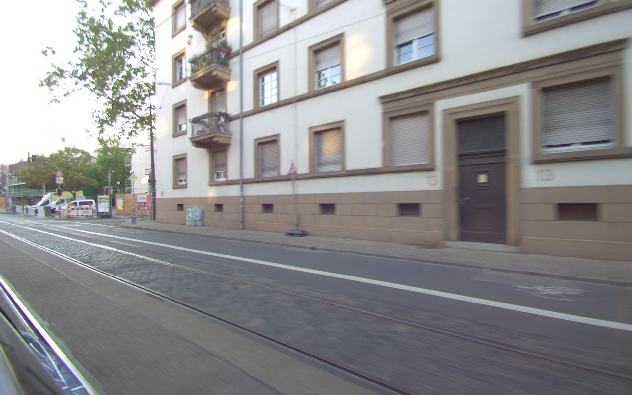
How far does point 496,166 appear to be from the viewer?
356 inches

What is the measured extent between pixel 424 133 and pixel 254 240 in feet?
23.3

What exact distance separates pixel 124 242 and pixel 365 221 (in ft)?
30.8

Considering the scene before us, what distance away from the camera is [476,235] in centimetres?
941

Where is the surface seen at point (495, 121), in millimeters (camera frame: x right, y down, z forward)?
(5121, -2017, 9103)

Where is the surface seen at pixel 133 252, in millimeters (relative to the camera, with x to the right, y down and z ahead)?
(-5489, 1698, 10123)

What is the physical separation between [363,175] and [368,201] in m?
0.93

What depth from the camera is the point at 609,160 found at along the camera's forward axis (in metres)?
7.29

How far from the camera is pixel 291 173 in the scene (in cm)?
1303

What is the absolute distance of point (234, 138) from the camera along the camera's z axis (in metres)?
16.6

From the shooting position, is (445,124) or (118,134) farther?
(118,134)

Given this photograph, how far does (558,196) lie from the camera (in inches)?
311

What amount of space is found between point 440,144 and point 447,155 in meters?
0.39

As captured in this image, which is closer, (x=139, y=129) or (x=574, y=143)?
(x=574, y=143)

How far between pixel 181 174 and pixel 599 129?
65.0ft

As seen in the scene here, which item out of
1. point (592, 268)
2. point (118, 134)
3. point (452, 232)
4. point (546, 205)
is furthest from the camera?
point (118, 134)

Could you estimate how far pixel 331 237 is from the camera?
41.0ft

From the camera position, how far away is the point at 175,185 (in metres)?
20.9

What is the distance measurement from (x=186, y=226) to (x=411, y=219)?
535 inches

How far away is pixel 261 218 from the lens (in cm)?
1520

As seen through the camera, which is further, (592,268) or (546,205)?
(546,205)

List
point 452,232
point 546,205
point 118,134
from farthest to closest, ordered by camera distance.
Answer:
1. point 118,134
2. point 452,232
3. point 546,205

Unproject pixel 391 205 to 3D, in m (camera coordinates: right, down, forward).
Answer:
(2.66, 0.30, 10.83)
